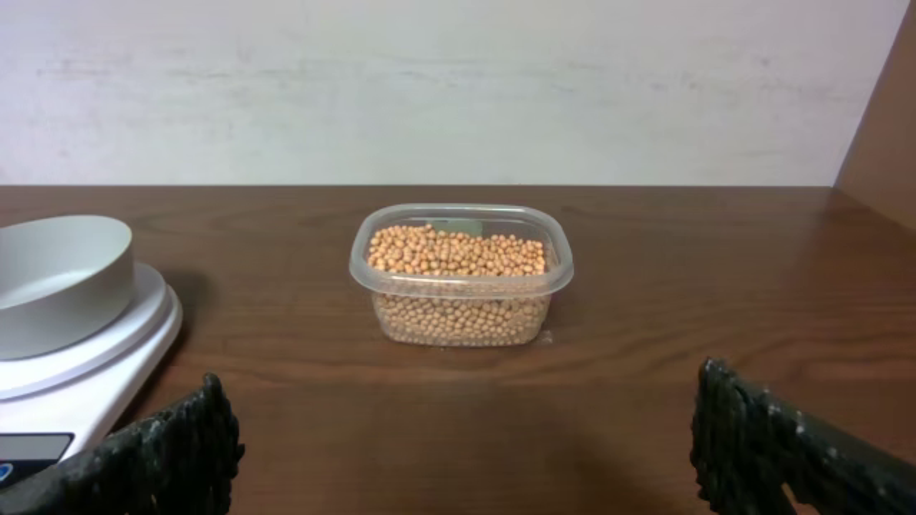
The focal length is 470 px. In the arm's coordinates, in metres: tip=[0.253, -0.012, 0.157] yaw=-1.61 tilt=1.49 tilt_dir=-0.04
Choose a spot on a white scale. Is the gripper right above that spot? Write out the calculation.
White scale: pixel (67, 388)
Where the gripper would land: below the image
Offset right in the image ≈ -0.241 m
Offset up in the image ≈ 0.143 m
Image right, in the arm's axes = (cos(yaw), sin(yaw)) = (cos(-1.61), sin(-1.61)) = (-0.039, -0.999)
Image up, in the arm's axes = (-sin(yaw), cos(yaw)) = (0.999, -0.039)
Move = offset right * image right + offset up * image up = -0.241 * (-0.039, -0.999) + 0.143 * (0.999, -0.039) = (0.152, 0.235) m
Goal = tip + move = (0.253, -0.012) + (0.152, 0.235) = (0.405, 0.223) m
Length of the move = sqrt(0.152^2 + 0.235^2) = 0.280 m
Lined up (within 0.02 m)? 0.280 >= 0.02, so no
